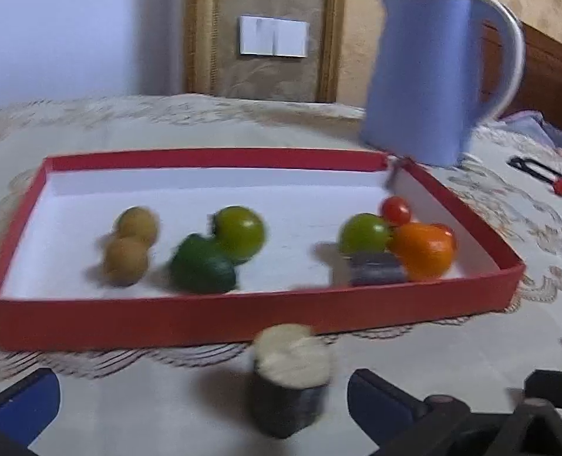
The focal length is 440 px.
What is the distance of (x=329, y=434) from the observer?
166mm

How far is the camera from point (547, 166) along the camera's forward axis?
0.650 m

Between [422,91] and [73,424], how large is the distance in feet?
1.617

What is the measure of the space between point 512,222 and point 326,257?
0.237 metres

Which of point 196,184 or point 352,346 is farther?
point 196,184

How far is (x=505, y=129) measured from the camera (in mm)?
1254

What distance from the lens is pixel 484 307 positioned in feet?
0.834

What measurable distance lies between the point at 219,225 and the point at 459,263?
0.179 metres

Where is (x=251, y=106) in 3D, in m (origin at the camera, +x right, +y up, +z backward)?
(-0.043, 0.190, -0.666)

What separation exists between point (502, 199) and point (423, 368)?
323 mm

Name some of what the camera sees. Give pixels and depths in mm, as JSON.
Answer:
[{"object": "dark green fruit", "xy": [201, 264], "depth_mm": 224}, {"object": "red tray", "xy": [251, 314], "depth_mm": 197}]

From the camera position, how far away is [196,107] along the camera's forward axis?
623mm

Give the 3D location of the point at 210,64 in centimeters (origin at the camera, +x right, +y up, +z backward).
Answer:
(-14.0, 35.3, -88.9)

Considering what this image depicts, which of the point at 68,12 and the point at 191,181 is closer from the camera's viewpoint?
the point at 191,181

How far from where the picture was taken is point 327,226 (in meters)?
0.328

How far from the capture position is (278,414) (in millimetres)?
156

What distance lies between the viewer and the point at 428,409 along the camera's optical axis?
0.095 meters
